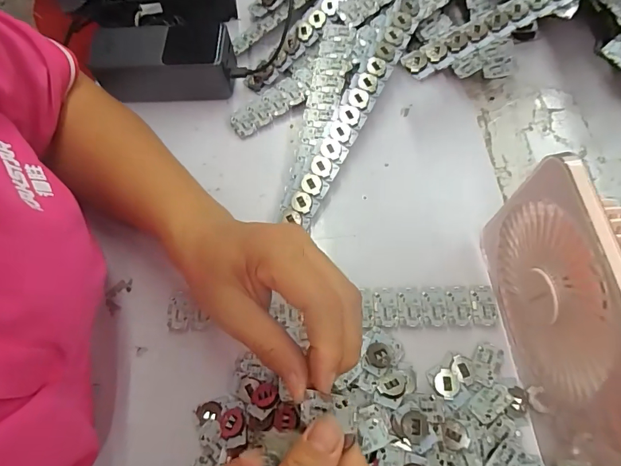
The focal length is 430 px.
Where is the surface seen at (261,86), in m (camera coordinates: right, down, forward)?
(-0.050, -0.146, 0.422)

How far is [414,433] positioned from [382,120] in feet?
0.842

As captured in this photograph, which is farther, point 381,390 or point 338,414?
point 381,390

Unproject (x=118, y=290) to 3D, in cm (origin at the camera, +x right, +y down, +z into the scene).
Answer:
(-16.2, 4.9, 35.5)

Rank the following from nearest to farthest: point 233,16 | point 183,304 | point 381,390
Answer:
1. point 381,390
2. point 183,304
3. point 233,16

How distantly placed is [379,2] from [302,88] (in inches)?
4.42

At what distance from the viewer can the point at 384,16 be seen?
411 mm

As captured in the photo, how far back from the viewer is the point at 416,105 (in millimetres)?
409

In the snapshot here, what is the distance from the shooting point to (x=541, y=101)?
0.398 meters

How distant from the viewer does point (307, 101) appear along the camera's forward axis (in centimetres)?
39.9

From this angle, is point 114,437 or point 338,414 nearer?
point 338,414

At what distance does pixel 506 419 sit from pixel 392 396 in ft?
0.257

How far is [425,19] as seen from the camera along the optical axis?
1.347ft

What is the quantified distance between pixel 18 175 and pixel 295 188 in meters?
0.203

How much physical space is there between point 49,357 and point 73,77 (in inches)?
8.58

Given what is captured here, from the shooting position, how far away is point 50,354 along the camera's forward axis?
222 millimetres

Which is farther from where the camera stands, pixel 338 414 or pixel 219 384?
pixel 219 384

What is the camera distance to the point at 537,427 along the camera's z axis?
0.305 m

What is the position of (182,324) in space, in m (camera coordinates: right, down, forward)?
(-0.102, 0.072, 0.335)

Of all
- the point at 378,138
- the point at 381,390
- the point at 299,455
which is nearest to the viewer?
the point at 299,455

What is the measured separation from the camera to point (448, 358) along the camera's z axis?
1.049ft

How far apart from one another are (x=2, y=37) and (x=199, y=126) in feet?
0.580

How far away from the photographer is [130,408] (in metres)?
0.323
